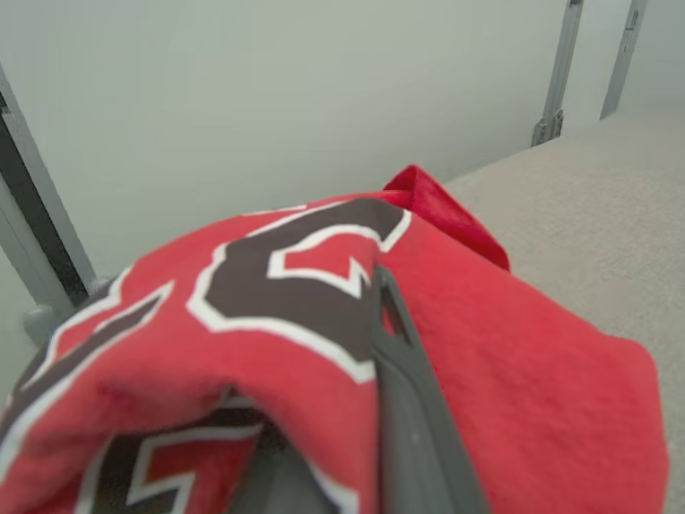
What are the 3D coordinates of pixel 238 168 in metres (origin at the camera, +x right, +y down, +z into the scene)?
(-0.153, -0.130, 0.648)

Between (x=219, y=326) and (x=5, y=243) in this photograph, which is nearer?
(x=219, y=326)

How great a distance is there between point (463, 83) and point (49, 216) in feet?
2.388

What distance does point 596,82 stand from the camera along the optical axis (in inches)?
37.05

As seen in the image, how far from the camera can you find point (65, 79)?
472 mm

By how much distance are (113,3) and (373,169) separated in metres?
0.476

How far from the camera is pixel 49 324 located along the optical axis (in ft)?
1.886

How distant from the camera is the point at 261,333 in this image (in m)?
0.062

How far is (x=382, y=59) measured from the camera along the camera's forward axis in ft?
2.315

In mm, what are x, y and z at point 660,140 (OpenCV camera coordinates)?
(445, -164, 583)

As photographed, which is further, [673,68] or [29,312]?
[673,68]

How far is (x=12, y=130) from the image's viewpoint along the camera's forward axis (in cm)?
46.5

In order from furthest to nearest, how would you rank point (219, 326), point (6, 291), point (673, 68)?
point (673, 68)
point (6, 291)
point (219, 326)

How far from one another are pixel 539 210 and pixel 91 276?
561 mm

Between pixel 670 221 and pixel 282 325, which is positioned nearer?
pixel 282 325

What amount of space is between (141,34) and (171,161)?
0.505 feet

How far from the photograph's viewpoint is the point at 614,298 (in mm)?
319

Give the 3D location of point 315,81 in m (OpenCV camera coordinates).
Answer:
(-0.041, -0.261, 0.651)

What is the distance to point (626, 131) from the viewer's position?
62.3cm

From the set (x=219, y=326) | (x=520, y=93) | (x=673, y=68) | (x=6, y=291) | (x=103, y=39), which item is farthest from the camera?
(x=520, y=93)

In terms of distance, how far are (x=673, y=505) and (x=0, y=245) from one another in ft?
2.121

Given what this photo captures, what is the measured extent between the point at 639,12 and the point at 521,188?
2.083 ft

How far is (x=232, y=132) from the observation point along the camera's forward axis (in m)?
0.616
